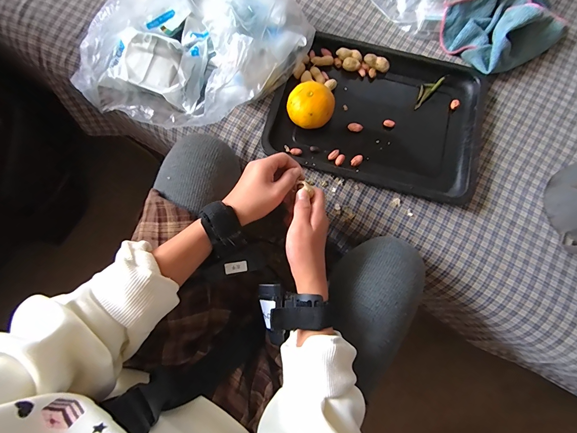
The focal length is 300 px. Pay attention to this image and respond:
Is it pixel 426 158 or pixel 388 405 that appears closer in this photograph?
pixel 426 158

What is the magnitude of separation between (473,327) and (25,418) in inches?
21.02

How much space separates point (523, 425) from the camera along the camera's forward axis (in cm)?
70.4

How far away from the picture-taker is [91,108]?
1.844 ft

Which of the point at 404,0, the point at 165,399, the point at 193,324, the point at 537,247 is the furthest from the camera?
the point at 404,0

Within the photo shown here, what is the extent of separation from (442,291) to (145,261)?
38.5 cm

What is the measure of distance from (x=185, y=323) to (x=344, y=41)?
0.473 m

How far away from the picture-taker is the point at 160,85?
41.8 cm

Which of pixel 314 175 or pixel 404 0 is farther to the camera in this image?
pixel 404 0

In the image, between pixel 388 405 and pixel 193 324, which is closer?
pixel 193 324

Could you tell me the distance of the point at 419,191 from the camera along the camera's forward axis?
417 millimetres

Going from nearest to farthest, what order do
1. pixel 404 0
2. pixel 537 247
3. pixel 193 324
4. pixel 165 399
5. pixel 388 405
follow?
pixel 165 399
pixel 193 324
pixel 537 247
pixel 404 0
pixel 388 405

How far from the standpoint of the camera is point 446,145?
17.92 inches

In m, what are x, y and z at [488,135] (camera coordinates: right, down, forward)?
(0.302, -0.122, 0.456)

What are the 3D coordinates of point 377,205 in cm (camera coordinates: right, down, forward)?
(12.5, -1.5, 42.6)

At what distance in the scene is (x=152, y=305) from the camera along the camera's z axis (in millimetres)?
287

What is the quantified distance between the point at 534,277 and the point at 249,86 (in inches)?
17.96

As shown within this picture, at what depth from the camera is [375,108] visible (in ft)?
1.498

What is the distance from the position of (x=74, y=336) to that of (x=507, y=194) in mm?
538

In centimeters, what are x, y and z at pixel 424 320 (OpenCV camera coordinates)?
(35.0, 26.7, 78.1)

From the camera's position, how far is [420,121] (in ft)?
1.500

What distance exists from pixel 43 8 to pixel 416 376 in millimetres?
1052

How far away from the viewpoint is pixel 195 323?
1.122 feet
